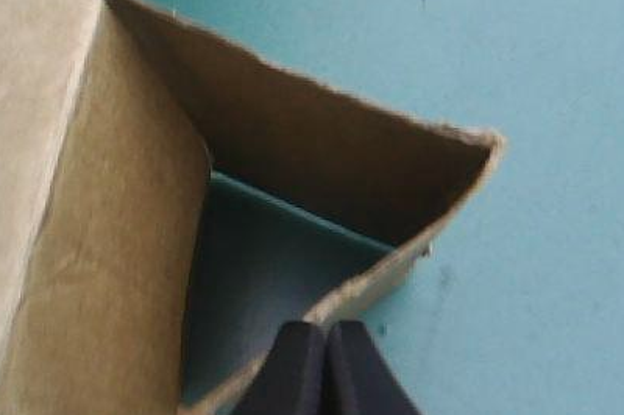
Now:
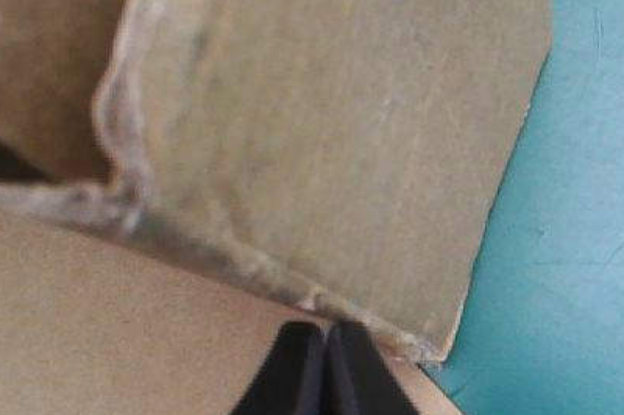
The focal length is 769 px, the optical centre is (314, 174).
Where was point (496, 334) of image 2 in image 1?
out of view
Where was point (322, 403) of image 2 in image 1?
on the gripper
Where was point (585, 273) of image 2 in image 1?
out of view
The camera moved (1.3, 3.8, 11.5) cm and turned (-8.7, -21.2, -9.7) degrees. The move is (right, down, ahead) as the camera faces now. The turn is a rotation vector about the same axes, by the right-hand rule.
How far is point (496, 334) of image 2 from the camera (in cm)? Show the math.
In image 1: out of view, so can't triangulate
Depth ~ 21.7 cm
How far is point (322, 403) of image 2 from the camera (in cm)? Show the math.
In image 1: it moves with the camera, so can't triangulate
Depth ~ 10.0 cm
